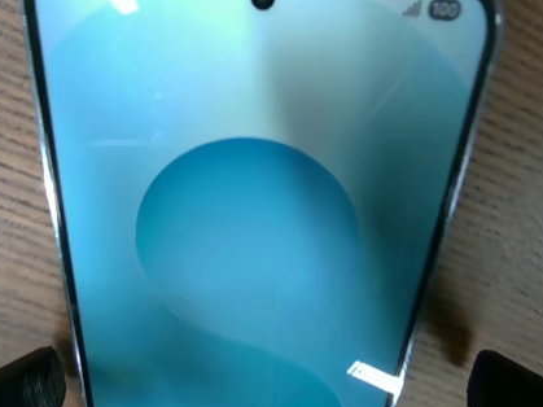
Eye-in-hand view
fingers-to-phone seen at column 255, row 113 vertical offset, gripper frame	5.8 centimeters up.
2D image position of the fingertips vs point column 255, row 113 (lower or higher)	Lower.
